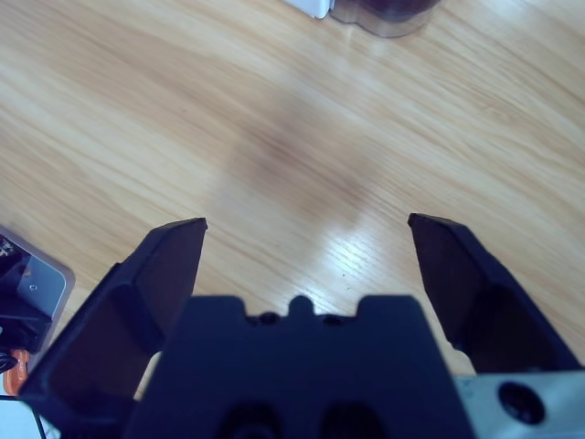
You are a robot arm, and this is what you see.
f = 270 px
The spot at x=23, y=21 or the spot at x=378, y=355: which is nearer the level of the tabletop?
spot at x=23, y=21
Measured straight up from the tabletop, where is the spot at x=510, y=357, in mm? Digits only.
149
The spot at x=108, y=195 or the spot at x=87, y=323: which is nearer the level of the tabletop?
spot at x=108, y=195
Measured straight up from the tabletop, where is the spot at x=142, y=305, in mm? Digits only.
144
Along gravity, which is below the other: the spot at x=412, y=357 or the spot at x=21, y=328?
spot at x=21, y=328
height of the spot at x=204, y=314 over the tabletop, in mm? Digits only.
164
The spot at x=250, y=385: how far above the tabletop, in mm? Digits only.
176
